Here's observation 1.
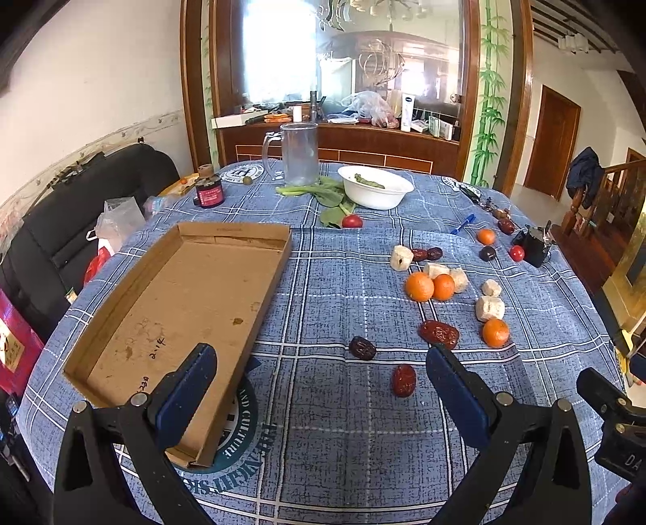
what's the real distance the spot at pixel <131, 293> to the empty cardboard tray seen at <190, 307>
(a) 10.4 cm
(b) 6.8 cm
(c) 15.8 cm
a
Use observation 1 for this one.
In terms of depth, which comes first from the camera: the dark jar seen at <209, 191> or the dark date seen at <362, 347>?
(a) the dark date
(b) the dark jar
a
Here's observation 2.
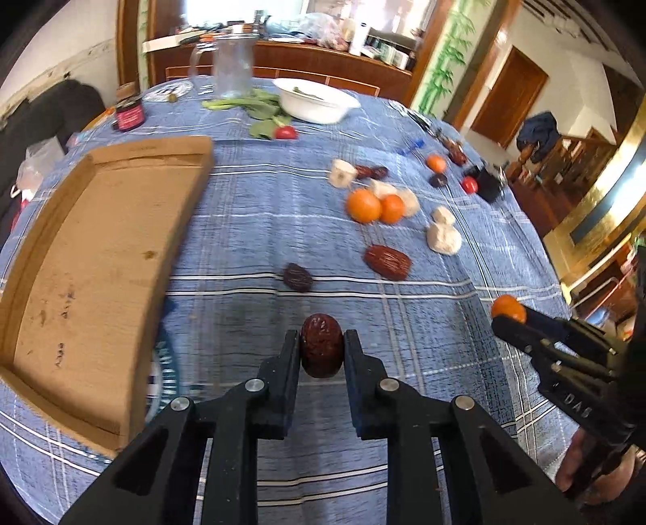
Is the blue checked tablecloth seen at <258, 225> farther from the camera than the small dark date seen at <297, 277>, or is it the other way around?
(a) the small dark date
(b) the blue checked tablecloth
b
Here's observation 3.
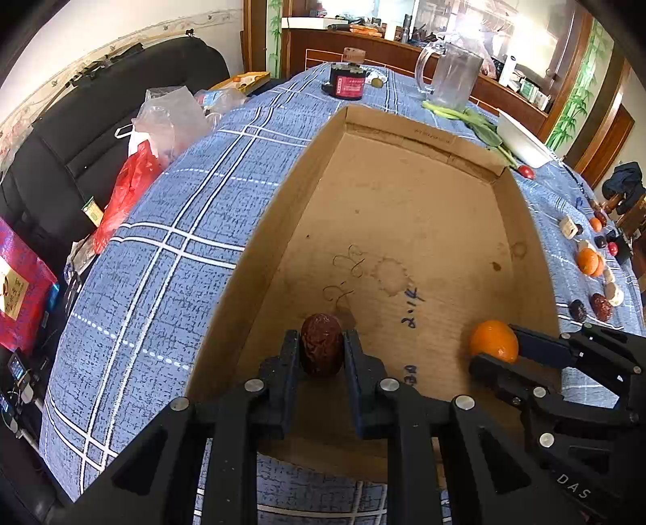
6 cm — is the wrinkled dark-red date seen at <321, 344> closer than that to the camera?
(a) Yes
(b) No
b
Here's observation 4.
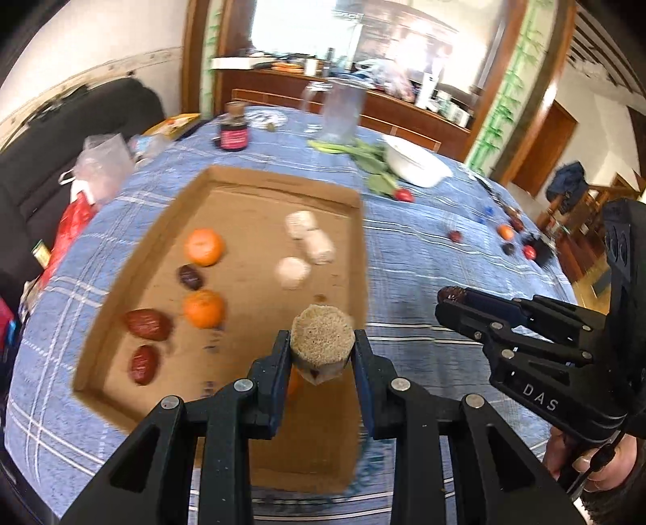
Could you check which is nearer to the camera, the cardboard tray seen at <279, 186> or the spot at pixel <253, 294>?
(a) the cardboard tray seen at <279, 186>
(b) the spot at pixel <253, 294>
b
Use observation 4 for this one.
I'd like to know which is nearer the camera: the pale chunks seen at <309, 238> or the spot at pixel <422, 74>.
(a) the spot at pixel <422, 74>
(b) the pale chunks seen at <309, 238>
b
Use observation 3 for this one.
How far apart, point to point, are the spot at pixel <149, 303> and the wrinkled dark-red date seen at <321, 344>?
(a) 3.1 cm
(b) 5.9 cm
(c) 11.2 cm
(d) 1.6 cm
c
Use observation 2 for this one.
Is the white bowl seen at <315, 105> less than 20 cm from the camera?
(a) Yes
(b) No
b
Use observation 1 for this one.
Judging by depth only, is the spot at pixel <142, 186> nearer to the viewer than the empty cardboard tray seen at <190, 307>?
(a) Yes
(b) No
b
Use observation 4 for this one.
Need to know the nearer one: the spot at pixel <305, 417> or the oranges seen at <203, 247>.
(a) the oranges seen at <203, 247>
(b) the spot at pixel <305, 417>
b
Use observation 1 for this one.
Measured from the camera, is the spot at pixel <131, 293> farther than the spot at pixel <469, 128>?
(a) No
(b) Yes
a
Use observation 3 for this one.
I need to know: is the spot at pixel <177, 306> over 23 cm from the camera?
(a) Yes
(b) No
b
